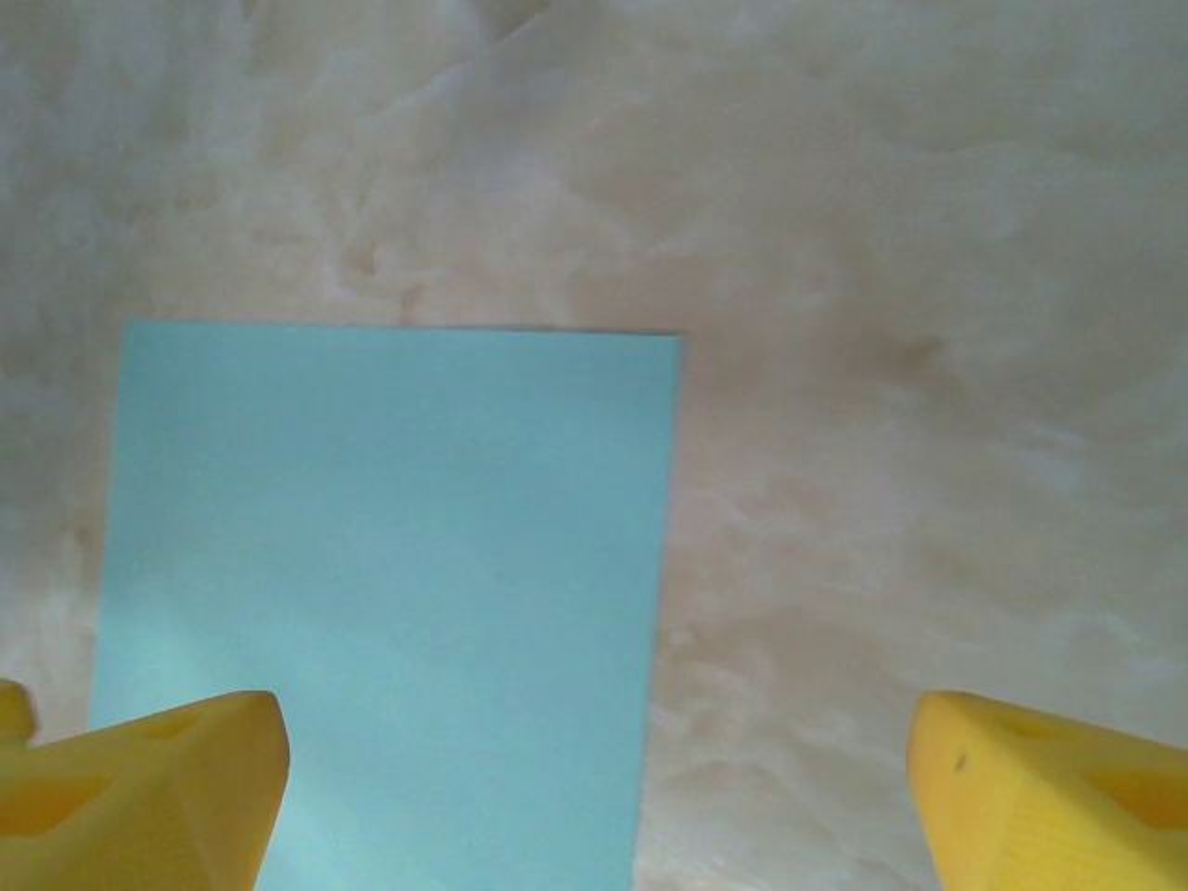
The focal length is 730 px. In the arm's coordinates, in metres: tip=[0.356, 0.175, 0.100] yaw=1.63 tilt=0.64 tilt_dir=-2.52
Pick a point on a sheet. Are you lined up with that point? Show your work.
Sheet: pixel (390, 576)
Spot straight below the gripper: (731, 625)
Offset right in the picture ≈ -0.097 m
Offset up in the picture ≈ 0.009 m
Picture right, in the arm's axes = (cos(yaw), sin(yaw)) = (cos(1.63), sin(1.63)) = (-0.059, 0.998)
Picture up, in the arm's axes = (-sin(yaw), cos(yaw)) = (-0.998, -0.059)
Move = offset right · picture right + offset up · picture up = -0.097 · (-0.059, 0.998) + 0.009 · (-0.998, -0.059) = (-0.003, -0.097) m
Goal = tip + move = (0.356, 0.175) + (-0.003, -0.097) = (0.353, 0.078) m
Distance to move = √((-0.003)² + (-0.097)²) = 0.097 m
Lined up (within 0.02 m)? 0.097 ≥ 0.02, so no
